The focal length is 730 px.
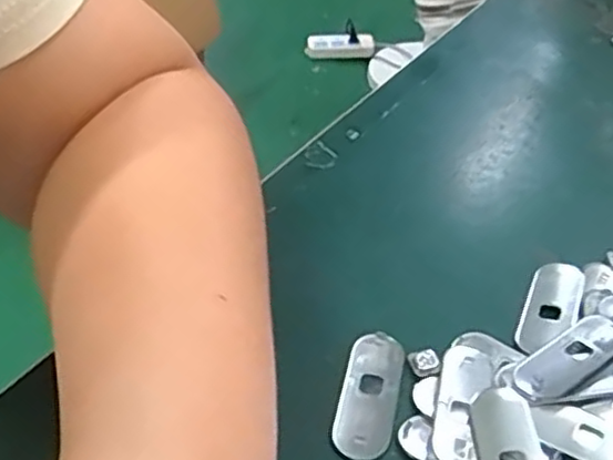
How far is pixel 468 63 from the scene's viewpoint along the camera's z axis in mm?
411

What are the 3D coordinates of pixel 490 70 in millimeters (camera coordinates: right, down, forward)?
(105, -91, 406)

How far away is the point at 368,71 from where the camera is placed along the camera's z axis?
5.382 ft

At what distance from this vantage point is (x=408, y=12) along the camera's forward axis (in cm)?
188.1

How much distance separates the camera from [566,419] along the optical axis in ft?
0.771

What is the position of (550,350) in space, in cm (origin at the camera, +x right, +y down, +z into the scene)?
(8.7, 4.3, 25.4)

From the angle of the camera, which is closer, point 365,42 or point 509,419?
point 509,419

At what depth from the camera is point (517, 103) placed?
383 mm

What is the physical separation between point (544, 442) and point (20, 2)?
0.692ft

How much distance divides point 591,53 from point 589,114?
2.83 inches

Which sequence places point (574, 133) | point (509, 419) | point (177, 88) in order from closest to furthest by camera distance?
point (509, 419) < point (177, 88) < point (574, 133)

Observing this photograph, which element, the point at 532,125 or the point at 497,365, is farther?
the point at 532,125

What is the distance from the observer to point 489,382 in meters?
0.246

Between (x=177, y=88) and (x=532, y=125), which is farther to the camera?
(x=532, y=125)

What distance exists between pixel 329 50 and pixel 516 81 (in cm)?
129.5

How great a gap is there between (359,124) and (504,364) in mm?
156

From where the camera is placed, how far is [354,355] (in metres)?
0.257

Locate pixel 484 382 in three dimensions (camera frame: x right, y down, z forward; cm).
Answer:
(6.1, 5.2, 24.6)

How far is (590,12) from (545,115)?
5.10 inches

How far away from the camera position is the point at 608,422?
23.3 cm

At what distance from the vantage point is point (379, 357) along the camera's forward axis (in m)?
0.256

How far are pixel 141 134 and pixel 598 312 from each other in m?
0.176

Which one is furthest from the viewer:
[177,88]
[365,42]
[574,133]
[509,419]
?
[365,42]
